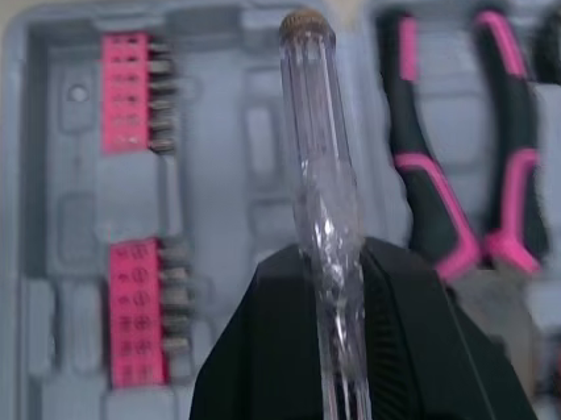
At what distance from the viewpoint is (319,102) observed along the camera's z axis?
0.321 feet

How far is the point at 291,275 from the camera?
0.259 ft

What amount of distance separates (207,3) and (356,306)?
0.14 meters

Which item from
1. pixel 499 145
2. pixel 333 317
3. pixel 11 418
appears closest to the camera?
pixel 333 317

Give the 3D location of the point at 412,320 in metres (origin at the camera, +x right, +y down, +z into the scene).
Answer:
(0.017, 0.015, 0.067)

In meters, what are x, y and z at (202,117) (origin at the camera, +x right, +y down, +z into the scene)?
(-0.029, -0.034, 0.188)

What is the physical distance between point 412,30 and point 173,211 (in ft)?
0.36

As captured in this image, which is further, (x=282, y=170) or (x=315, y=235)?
(x=282, y=170)

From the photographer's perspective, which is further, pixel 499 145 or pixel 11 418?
pixel 499 145

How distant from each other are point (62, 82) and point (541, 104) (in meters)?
0.18

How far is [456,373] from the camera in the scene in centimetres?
6.1

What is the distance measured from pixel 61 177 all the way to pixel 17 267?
3.8 centimetres

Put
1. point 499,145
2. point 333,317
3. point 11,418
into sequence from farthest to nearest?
point 499,145 → point 11,418 → point 333,317

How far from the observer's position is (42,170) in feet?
0.60

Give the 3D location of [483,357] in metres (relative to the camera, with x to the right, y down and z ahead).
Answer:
(0.026, 0.019, 0.064)

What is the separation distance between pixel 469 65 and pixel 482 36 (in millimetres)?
11

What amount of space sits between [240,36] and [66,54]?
65mm

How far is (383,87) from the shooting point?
18.5 cm

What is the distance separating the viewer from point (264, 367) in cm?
6.3

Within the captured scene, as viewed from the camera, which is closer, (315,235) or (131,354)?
(315,235)

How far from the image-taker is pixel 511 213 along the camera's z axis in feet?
0.56

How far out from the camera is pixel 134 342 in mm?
164

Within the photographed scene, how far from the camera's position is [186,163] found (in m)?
0.18
